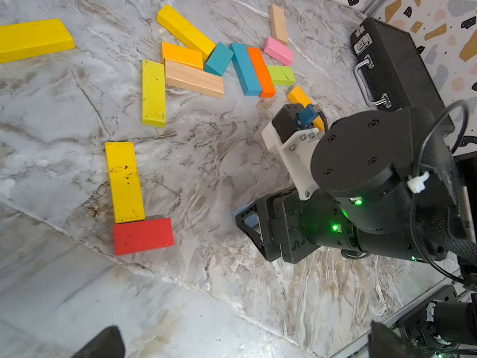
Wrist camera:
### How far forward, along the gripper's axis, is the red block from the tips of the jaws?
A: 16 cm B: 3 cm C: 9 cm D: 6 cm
A

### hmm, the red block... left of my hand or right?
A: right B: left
B

